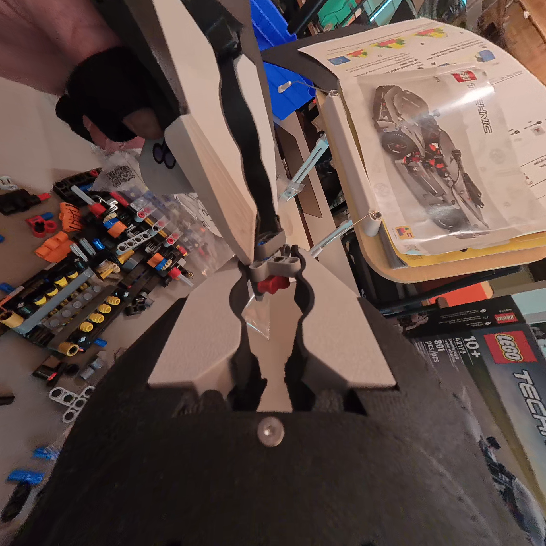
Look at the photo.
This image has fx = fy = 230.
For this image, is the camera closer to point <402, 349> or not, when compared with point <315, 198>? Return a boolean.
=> True
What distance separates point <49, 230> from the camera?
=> 7.2 inches.
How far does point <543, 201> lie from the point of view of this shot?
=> 11.3 inches.
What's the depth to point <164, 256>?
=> 8.8 inches.
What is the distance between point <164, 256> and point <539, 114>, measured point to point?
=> 21.5 inches.
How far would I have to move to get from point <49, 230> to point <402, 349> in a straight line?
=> 9.9 inches.
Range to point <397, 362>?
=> 2.7 inches.
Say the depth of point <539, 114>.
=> 13.0 inches.
